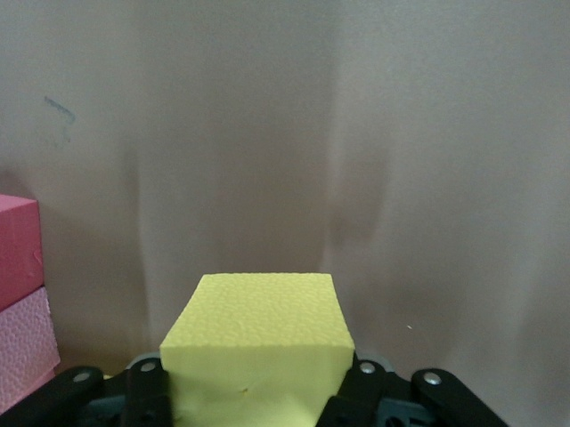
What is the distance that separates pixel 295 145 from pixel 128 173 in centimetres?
9.9

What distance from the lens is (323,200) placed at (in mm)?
192

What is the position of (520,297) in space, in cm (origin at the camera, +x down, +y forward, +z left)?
(4.6, 19.5, -13.3)

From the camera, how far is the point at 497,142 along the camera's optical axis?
0.174m

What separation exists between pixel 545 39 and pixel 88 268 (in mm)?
282

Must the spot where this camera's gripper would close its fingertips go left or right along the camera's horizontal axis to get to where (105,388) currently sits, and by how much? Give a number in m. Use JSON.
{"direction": "left", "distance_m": 0.048}

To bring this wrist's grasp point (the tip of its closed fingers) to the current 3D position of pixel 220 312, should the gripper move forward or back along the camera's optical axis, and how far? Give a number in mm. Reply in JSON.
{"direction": "back", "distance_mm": 41}

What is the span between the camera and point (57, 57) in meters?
0.186

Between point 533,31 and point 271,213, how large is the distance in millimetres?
154

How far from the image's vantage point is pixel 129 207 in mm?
207

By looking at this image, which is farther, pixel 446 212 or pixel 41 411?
pixel 446 212

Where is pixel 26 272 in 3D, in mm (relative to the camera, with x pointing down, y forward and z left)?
(35, 213, 163)

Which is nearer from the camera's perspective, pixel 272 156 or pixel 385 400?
pixel 385 400

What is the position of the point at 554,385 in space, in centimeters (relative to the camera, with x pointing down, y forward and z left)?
(10.2, 20.8, -16.1)

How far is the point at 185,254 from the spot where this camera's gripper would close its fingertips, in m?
0.080

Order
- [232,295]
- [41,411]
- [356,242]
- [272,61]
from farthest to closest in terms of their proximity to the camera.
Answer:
[356,242], [272,61], [232,295], [41,411]

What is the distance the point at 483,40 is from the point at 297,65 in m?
0.089

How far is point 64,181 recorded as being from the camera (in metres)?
0.207

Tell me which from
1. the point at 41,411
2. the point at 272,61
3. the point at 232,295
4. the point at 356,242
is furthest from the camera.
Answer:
the point at 356,242

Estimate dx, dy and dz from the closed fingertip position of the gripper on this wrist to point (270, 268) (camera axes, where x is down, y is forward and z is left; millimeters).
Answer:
(-32, 43, 0)

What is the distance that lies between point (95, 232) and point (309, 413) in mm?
172

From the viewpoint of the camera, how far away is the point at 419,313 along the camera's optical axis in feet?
0.672

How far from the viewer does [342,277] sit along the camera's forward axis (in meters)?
0.204

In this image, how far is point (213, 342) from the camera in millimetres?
107

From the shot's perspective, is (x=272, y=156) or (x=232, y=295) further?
(x=272, y=156)

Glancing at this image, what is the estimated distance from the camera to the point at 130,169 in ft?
0.656

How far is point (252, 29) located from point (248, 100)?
34mm
